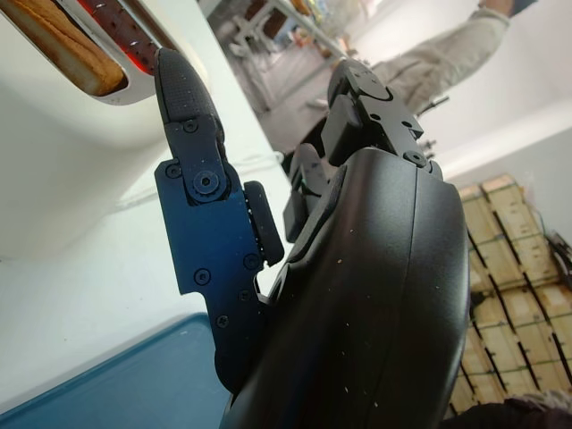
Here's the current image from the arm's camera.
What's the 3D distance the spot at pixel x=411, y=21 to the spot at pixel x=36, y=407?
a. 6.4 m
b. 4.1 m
b.
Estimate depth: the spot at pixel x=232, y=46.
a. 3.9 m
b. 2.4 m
b.
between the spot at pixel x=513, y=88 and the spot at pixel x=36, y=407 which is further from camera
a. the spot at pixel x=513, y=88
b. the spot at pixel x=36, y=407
a.
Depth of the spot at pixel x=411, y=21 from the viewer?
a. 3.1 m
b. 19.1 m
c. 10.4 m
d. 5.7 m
a.
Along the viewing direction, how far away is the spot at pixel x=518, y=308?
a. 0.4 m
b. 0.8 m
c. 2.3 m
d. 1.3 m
c.
